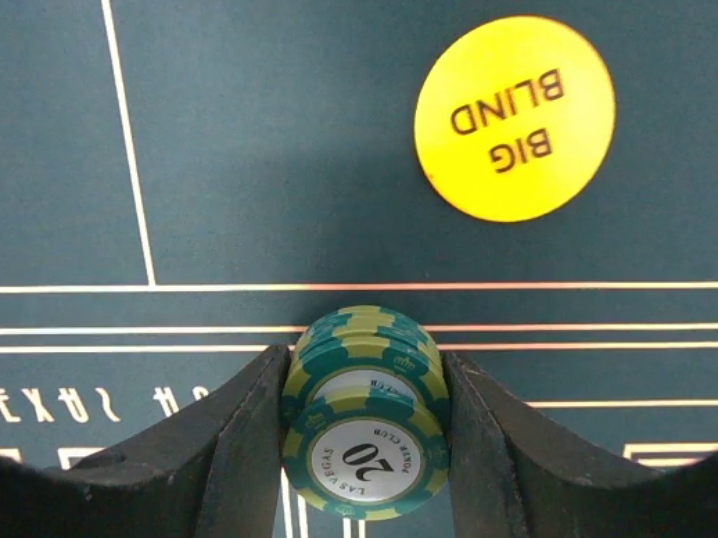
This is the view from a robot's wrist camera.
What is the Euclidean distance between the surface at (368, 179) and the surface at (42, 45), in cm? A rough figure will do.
About 8 cm.
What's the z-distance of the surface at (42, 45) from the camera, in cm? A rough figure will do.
About 13 cm.
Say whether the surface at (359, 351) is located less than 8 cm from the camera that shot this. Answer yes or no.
No.
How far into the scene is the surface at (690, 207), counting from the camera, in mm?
About 143 mm.
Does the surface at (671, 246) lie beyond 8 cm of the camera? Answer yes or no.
Yes.
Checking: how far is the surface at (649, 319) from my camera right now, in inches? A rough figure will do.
About 6 in.
